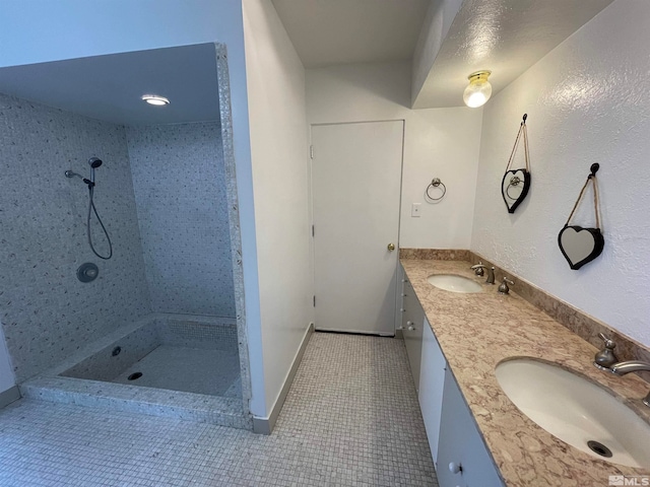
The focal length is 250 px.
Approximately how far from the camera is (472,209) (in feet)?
7.21

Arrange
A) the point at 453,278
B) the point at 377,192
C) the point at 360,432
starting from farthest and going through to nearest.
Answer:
the point at 377,192 > the point at 453,278 > the point at 360,432

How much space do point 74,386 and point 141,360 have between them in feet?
2.36

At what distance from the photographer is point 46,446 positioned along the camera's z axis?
1.45m

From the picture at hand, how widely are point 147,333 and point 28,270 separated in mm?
1133

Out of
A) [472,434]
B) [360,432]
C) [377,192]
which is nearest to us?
[472,434]

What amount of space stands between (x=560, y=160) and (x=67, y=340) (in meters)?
3.58

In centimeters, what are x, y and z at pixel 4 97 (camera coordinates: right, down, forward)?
(-212, -96, 165)

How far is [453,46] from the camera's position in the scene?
1.17 metres

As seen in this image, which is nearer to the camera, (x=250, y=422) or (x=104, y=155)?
(x=250, y=422)

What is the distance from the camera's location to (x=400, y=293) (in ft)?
8.04

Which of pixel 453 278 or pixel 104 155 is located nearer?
pixel 453 278

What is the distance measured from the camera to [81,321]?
7.05 feet

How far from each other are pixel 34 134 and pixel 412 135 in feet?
9.52

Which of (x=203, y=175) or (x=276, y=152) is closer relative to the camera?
(x=276, y=152)

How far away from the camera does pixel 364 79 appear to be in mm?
2141

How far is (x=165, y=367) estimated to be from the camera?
2.37 meters

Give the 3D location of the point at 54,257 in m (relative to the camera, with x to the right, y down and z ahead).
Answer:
(-2.11, 0.11, 1.94)

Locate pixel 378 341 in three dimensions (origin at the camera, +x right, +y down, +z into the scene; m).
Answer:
(0.53, 0.97, 2.48)

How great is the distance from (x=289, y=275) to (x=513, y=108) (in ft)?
6.18

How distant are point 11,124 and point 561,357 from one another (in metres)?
3.35

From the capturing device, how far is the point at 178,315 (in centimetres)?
279

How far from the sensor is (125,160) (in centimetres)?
252
